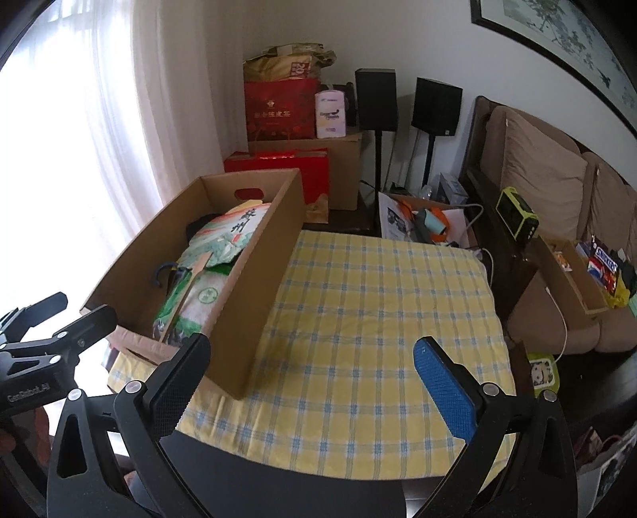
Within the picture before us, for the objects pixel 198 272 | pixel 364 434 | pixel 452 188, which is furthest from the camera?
pixel 452 188

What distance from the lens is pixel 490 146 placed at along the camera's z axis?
2.461 feet

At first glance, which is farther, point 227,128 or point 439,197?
point 439,197

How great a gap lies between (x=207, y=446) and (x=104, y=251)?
0.468 metres

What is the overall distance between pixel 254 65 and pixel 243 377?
844 mm

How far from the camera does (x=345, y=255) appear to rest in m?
0.434

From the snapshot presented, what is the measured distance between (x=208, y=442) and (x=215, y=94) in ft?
2.500

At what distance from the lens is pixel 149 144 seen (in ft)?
1.165

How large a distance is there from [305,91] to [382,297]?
65.0 centimetres

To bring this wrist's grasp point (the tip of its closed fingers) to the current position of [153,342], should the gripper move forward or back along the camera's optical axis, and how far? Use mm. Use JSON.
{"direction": "forward", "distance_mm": 62}

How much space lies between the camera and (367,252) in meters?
0.439

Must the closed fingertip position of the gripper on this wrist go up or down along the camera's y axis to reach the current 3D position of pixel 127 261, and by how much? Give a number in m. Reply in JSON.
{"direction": "up", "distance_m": 0.040}

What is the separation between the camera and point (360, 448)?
20.7cm

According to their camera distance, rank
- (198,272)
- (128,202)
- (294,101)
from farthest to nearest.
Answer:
1. (294,101)
2. (128,202)
3. (198,272)

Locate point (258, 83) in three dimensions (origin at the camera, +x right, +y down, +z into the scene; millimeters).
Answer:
(-171, -574, 612)

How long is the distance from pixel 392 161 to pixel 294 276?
935 mm

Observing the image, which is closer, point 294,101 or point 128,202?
point 128,202

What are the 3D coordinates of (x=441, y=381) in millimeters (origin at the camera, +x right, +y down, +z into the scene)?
(48, 44, 75)

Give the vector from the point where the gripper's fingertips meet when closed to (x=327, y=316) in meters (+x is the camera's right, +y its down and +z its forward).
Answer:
(0.020, 0.038, 0.216)

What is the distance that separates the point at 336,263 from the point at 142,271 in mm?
343

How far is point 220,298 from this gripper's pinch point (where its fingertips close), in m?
0.133

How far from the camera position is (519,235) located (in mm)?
465

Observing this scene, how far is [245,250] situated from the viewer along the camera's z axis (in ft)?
0.902

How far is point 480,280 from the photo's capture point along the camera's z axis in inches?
14.57

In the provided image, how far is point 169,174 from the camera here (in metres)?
0.420

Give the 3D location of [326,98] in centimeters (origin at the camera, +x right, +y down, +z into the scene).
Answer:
(4.4, -52.4, 65.0)
